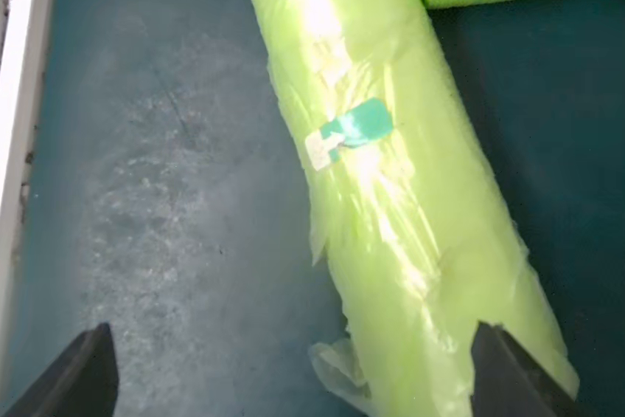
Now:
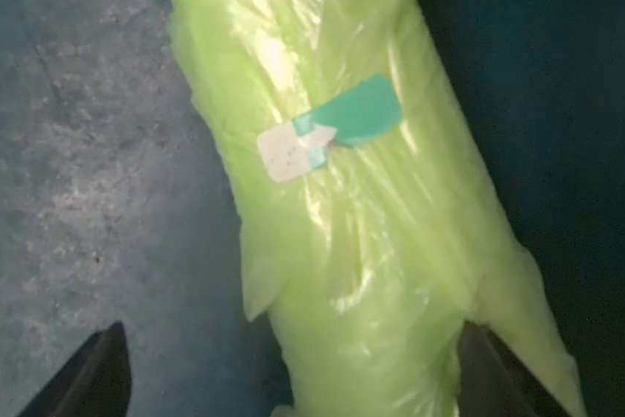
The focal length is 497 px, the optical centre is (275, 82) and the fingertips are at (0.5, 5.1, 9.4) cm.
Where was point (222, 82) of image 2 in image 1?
[298, 106]
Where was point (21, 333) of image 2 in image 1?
[165, 314]
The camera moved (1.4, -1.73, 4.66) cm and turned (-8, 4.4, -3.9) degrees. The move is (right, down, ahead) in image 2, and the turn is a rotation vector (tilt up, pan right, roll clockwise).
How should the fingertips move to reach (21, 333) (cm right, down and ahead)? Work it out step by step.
Match in image 1: (165, 314)
Lens distortion: small
Without the rotation = (165, 314) rotated by (8, -4.4, 3.9) degrees = (118, 229)
Disparity in y = 229 - 333 = -104 px
Pixels from centre = 229 - 82 = 147 px
Depth = (focal length × move down - pixels from centre × move ahead) / disparity = (497 × (-1.73) - 147 × 4.66) / (-104) = (-859.81 - 685.02) / (-104) = -1544.83 / (-104) = 14.9 cm
Right of the camera ≈ -7.7 cm
Down from the camera ≈ 7.0 cm
Offset = (right, down, depth) - fingertips = (-7.7, 7.0, 14.9) - (0.5, 5.1, 9.4) = (-8.2, 1.9, 5.5) cm
Is that point where the fingertips would close? no
